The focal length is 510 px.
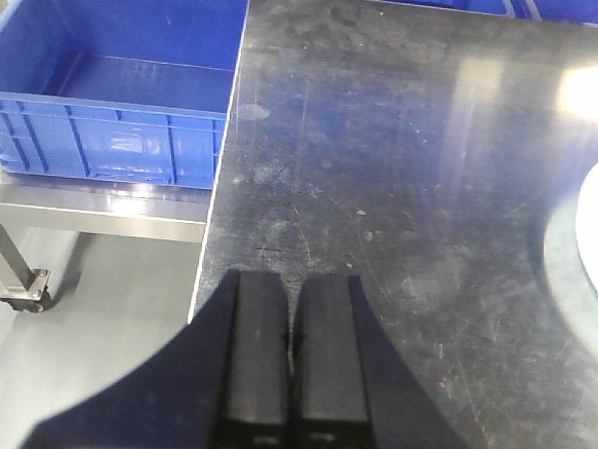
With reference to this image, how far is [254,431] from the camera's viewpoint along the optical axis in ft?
0.258

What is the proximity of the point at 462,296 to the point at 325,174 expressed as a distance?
114 mm

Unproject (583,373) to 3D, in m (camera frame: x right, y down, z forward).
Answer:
(0.148, 0.077, 0.278)

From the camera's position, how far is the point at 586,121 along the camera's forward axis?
404 mm

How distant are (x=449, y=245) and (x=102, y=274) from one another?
3.448 ft

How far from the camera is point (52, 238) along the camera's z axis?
1.241 meters

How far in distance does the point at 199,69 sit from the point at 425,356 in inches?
34.36

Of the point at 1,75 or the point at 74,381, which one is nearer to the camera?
the point at 1,75

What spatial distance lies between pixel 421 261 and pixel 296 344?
0.733 ft

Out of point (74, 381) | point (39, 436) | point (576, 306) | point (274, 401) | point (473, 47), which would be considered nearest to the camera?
point (39, 436)

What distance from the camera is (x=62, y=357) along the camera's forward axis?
3.527ft

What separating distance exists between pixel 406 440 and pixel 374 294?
22.4cm

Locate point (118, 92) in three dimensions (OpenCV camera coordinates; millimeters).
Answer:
(-342, -249, 942)

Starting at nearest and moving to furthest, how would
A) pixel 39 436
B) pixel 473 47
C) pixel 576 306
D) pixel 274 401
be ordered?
pixel 39 436 → pixel 274 401 → pixel 576 306 → pixel 473 47

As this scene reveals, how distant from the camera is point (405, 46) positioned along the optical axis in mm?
439

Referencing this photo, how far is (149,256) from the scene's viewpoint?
1.245 meters

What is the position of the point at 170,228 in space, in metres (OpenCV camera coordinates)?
(-0.201, 0.007, 0.792)

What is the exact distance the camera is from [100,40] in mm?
970

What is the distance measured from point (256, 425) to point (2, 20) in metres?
0.903

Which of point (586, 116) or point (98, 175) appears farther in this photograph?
point (98, 175)

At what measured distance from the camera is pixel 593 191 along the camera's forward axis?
349 millimetres

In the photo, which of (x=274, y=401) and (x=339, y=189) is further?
(x=339, y=189)

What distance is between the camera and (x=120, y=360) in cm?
108.7
